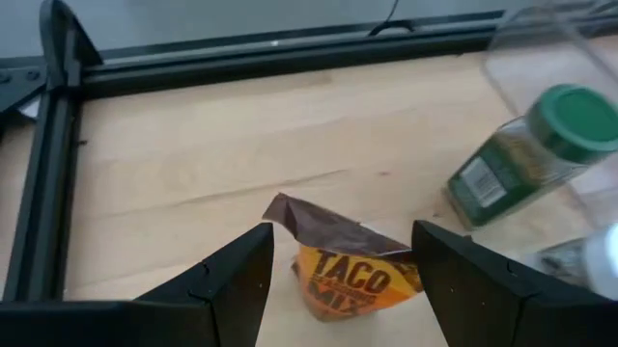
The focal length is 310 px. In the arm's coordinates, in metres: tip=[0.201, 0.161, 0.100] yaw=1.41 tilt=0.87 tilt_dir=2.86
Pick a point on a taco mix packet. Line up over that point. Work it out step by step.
Taco mix packet: pixel (352, 265)
Spot straight below the gripper: (304, 288)
Gap right in the picture: about 0.004 m
Gap up in the picture: about -0.012 m (measured parallel to the ground, though from here the point appears above the landing spot)
Picture right, in the arm's axes = (cos(yaw), sin(yaw)) = (cos(1.41), sin(1.41)) = (0.160, 0.987)
Picture up, in the arm's axes = (-sin(yaw), cos(yaw)) = (-0.987, 0.160)
Move = gap right * picture right + gap up * picture up = 0.004 * (0.160, 0.987) + (-0.012) * (-0.987, 0.160) = (0.012, 0.002) m
Goal = tip + move = (0.201, 0.161) + (0.012, 0.002) = (0.213, 0.163) m
Length of the move = sqrt(0.012^2 + 0.002^2) = 0.012 m
Lined up before the move (within 0.02 m)? 0.012 < 0.02, so yes
